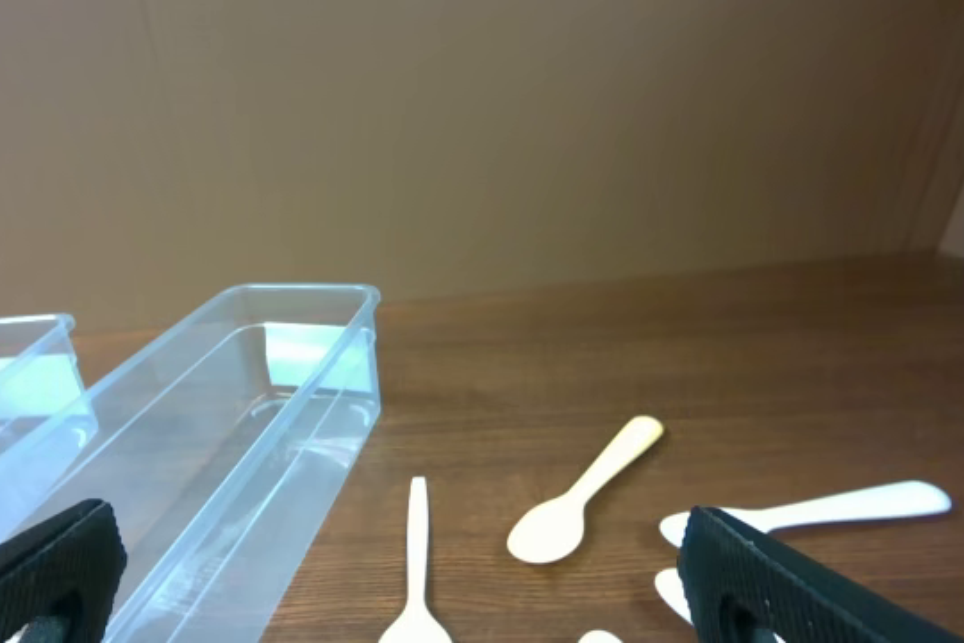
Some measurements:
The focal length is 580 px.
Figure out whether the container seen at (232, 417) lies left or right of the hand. left
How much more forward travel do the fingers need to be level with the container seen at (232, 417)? 30.3 centimeters
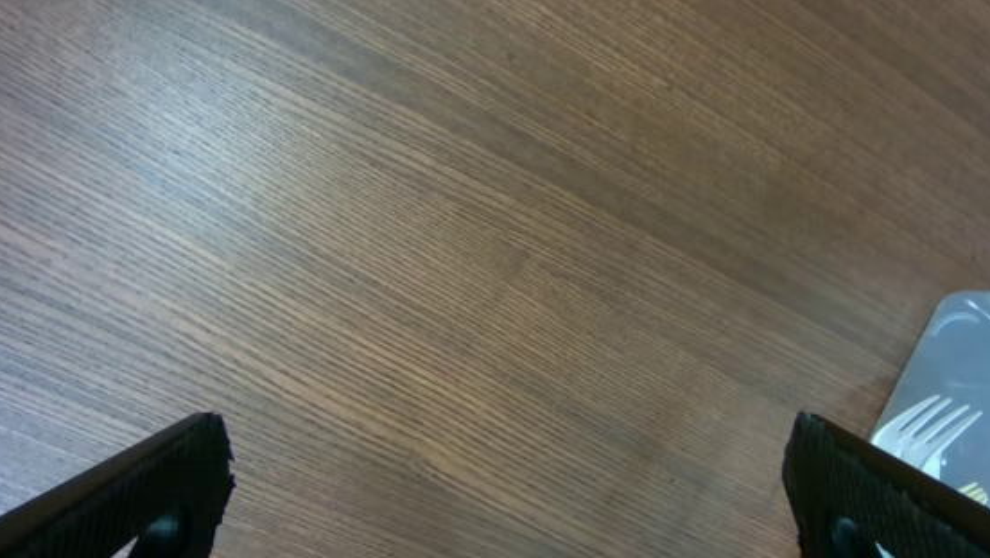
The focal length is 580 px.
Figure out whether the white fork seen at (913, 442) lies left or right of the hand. right
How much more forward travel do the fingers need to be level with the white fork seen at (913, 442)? 14.6 centimeters
